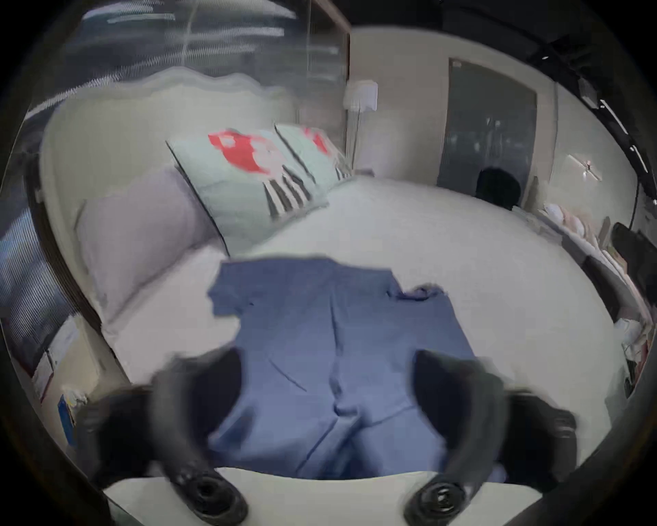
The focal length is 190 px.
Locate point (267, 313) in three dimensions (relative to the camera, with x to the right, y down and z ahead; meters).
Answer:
(-0.090, 0.075, 0.271)

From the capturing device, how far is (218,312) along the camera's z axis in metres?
0.268

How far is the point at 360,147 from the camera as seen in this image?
2430 mm

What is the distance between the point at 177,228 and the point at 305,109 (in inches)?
64.16

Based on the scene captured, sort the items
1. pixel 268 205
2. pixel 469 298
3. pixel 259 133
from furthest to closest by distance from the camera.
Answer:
pixel 259 133 > pixel 268 205 > pixel 469 298

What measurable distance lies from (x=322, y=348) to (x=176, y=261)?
1.318 ft

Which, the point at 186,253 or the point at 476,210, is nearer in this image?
the point at 186,253

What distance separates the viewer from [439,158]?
214.6 centimetres

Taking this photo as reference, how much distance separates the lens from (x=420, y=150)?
2.186m

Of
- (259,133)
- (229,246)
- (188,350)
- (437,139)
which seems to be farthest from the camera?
(437,139)

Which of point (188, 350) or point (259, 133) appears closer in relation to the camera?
point (188, 350)

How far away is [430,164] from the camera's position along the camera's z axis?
2240 mm

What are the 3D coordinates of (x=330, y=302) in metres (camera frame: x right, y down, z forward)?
(0.002, 0.062, 0.294)

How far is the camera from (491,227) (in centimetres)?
62.2

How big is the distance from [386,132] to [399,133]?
174 millimetres

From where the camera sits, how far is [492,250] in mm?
463

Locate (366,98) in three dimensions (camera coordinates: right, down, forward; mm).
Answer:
(379, -1677, 1502)

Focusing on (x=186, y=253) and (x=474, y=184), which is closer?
(x=186, y=253)

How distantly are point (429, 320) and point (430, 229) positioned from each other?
371 millimetres

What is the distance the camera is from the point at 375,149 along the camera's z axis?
93.70 inches

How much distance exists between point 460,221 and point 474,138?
239.9cm

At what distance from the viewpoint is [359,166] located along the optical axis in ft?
8.491

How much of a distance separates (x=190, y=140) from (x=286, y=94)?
1059 millimetres
